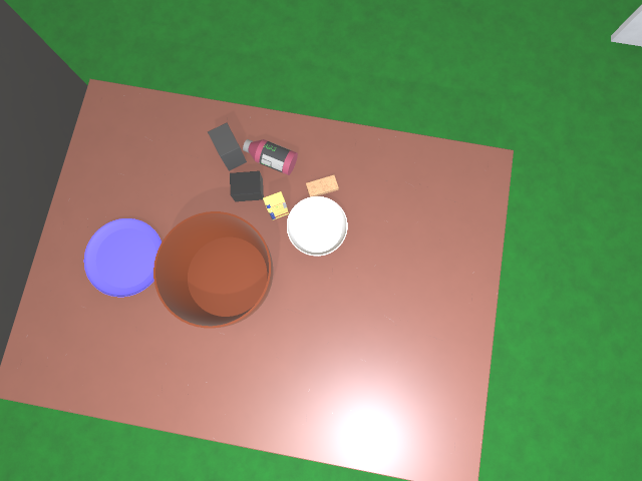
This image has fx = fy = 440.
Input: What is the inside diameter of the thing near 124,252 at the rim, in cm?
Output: about 19 cm
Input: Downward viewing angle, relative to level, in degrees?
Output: about 79°
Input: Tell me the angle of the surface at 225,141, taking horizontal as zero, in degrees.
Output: about 0°
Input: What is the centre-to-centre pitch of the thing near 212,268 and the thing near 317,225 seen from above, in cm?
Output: about 24 cm
